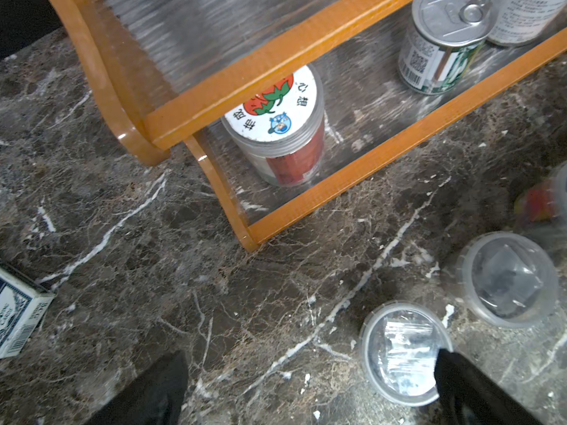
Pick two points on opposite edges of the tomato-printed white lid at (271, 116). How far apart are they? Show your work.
Physical span ≈ 6.7 cm
Endpoints: (240, 135), (317, 89)
Apparent span = √((317 - 240)² + (135 - 89)²) = 90 px
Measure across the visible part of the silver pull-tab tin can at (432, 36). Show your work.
Physical span ≈ 6.4 cm
Endpoints: (407, 30), (477, 48)
Apparent span = √((477 - 407)² + (48 - 30)²) = 72 px
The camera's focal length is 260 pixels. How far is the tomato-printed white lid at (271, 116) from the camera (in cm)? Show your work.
Distance = focal length · physical span / apparent span = 260 · 6.7 / 90 = 19.4 cm
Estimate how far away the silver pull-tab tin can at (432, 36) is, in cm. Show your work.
Distance = focal length · physical span / apparent span = 260 · 6.4 / 72 = 23.1 cm
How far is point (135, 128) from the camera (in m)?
0.129
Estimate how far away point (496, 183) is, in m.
0.278
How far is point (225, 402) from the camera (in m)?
0.256
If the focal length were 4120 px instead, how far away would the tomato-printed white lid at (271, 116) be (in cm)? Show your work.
Distance = focal length · physical span / apparent span = 4120 · 6.7 / 90 = 306.7 cm
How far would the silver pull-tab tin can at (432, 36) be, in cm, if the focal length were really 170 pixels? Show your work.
Distance = focal length · physical span / apparent span = 170 · 6.4 / 72 = 15.1 cm
